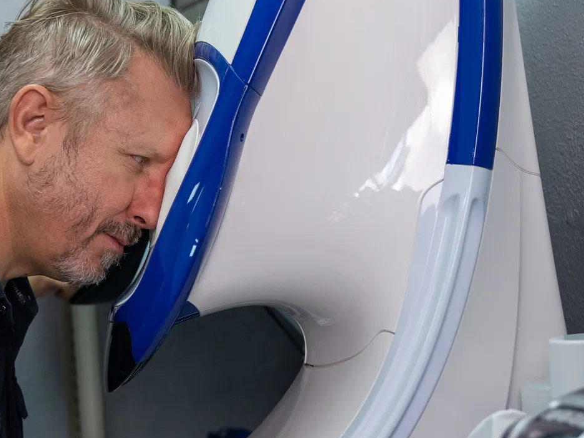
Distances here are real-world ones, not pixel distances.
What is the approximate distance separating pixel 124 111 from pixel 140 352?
0.23 meters

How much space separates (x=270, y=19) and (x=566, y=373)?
319mm

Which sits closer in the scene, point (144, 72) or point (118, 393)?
point (144, 72)

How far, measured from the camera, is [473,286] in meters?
0.74

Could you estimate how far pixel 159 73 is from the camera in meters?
0.91

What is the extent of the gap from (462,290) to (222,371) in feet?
4.18

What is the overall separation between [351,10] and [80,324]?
105cm

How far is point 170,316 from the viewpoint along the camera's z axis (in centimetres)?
76

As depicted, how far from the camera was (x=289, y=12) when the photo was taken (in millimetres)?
734

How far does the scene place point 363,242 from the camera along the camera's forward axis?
2.50 ft

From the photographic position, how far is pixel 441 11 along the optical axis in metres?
0.76

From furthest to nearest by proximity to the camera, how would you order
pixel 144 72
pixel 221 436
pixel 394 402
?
pixel 221 436, pixel 144 72, pixel 394 402

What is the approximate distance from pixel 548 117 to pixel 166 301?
1.58ft

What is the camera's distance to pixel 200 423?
6.38ft

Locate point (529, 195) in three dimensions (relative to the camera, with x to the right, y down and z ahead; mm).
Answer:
(179, -18, 781)

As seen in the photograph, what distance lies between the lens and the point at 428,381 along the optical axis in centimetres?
74

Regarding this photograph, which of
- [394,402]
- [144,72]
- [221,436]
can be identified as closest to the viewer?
[394,402]

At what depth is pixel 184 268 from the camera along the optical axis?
0.74 metres

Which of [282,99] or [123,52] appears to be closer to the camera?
[282,99]

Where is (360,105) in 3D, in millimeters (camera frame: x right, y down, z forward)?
(51, -85, 757)

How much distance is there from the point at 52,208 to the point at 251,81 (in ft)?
0.94

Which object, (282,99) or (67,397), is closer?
(282,99)

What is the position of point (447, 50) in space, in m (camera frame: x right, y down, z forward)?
(0.11, -0.12, 0.75)
